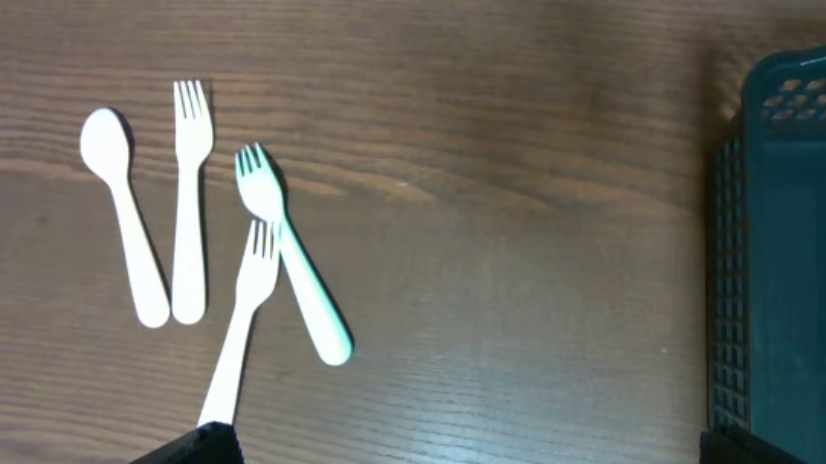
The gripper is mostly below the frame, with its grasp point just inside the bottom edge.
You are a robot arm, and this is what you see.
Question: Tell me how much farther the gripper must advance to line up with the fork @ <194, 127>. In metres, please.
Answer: about 0.280 m

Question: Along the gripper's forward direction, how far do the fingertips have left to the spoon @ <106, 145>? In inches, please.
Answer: about 11.0 in

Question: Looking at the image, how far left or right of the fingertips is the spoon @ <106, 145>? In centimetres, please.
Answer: left by 25.2 cm

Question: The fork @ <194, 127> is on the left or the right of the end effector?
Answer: left

